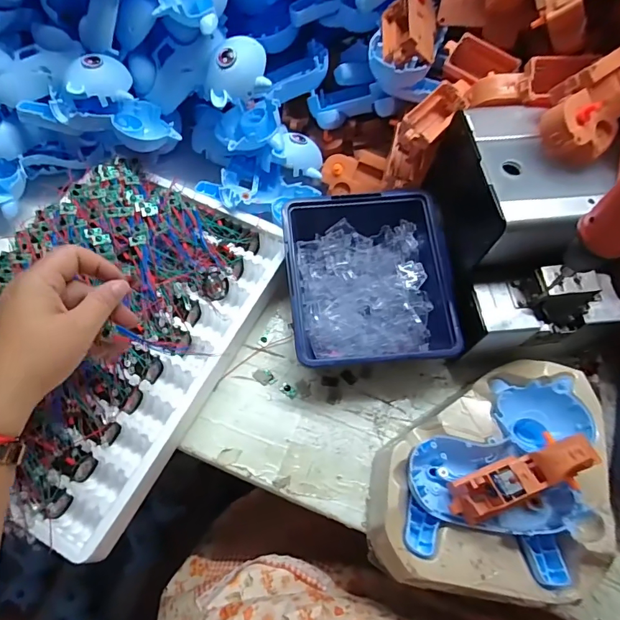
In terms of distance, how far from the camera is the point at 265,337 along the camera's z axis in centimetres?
43.9

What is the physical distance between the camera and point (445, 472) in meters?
0.343

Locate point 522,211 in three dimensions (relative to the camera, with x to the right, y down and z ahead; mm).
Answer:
(225, -104, 507)

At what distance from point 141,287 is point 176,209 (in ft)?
0.315

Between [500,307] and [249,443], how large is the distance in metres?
0.246

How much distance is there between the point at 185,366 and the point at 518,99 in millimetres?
366

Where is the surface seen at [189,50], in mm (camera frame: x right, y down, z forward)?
(-127, -268, 458)

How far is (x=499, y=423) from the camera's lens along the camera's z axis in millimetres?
364

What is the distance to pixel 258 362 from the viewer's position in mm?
423

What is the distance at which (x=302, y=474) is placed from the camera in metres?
0.375

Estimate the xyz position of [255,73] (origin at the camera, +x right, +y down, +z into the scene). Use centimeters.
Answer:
(-5.7, -23.4, 44.6)

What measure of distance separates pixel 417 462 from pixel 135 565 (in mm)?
822

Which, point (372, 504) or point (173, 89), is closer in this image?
point (372, 504)

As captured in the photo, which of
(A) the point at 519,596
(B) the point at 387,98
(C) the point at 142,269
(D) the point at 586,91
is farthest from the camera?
(B) the point at 387,98

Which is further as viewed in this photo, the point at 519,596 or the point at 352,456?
the point at 352,456

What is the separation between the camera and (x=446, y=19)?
0.475 m

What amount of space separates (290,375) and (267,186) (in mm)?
225

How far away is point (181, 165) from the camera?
1.801 feet

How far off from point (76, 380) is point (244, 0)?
0.458 metres

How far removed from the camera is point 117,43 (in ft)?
1.518

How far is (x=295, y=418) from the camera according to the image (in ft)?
1.308

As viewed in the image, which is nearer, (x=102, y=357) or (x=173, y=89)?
(x=102, y=357)

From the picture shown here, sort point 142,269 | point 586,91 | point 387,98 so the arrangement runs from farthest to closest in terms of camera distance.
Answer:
point 387,98, point 142,269, point 586,91
